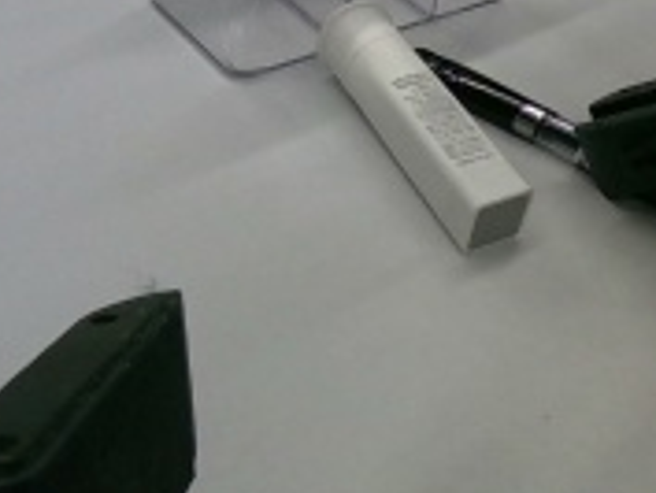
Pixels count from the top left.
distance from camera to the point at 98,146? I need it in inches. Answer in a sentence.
Seen from the camera, the point at 98,146 lies at a depth of 9.3 in.

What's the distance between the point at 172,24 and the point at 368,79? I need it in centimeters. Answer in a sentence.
A straight line from the point at 172,24 to the point at 368,79 would be 8.2 cm long.

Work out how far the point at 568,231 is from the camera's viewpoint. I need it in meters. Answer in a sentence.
The point at 568,231 appears at a camera distance of 0.230 m.

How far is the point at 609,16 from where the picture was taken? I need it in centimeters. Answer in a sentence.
The distance from the camera to the point at 609,16 is 32.3 cm.

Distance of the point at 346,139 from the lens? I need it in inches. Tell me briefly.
The point at 346,139 sits 9.8 in from the camera.

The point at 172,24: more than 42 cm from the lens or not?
No.

